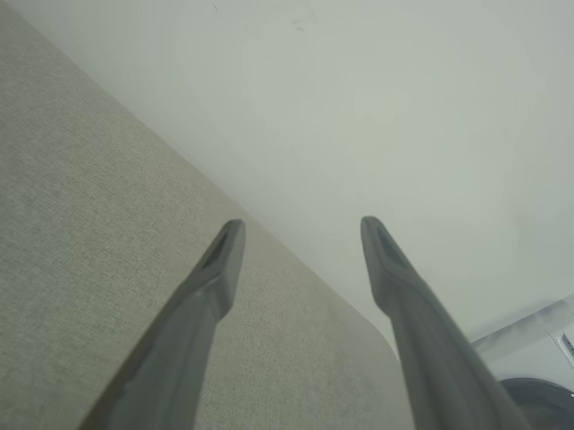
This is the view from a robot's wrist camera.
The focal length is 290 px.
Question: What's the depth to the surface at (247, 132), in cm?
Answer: 60.3 centimetres

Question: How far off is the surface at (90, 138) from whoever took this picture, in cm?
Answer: 30.5 centimetres

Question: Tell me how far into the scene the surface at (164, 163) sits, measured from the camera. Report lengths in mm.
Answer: 387 millimetres

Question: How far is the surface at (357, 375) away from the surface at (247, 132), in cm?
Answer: 48.4 centimetres

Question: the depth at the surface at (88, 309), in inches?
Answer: 8.2 inches

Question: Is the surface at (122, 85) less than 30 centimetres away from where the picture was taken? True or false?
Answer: False

